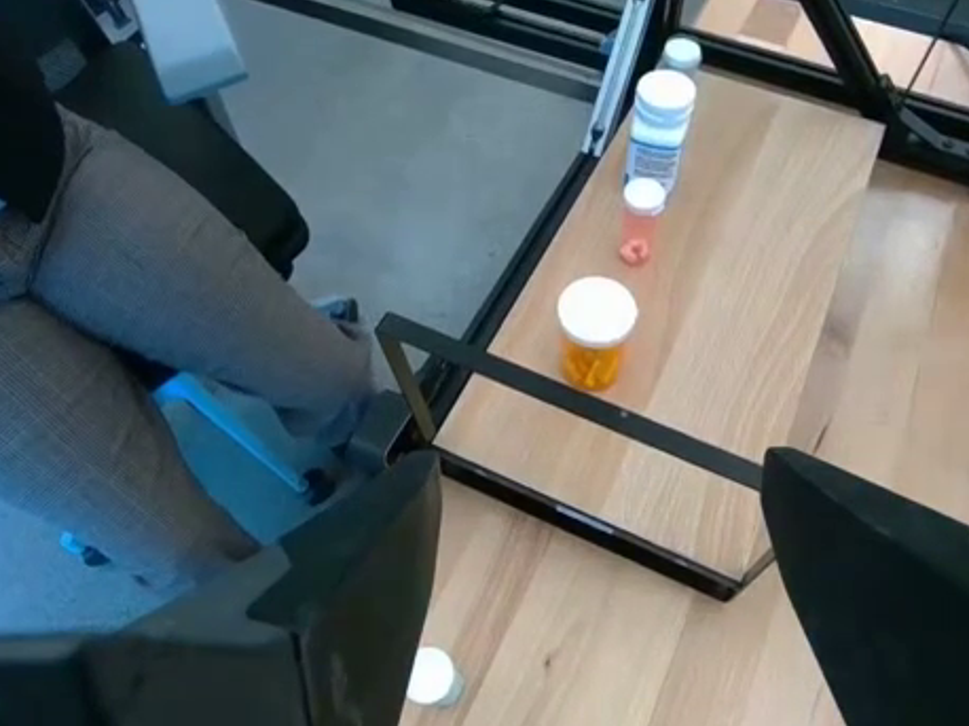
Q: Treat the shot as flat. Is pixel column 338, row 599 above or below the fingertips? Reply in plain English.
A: In the shot, pixel column 338, row 599 is below the fingertips.
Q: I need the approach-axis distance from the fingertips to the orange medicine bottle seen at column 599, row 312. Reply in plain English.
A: About 278 mm, forward only.
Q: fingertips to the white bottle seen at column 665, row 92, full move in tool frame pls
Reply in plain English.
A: Estimate: 64 mm to the right, 62 mm up and 389 mm forward.
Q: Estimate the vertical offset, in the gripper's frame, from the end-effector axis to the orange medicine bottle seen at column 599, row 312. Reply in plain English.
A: The gripper's vertical error to the orange medicine bottle seen at column 599, row 312, expressed in its own frame, is 56 mm down.
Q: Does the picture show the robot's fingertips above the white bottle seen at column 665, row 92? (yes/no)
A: No.
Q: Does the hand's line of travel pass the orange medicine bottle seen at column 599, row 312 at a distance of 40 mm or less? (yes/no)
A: No
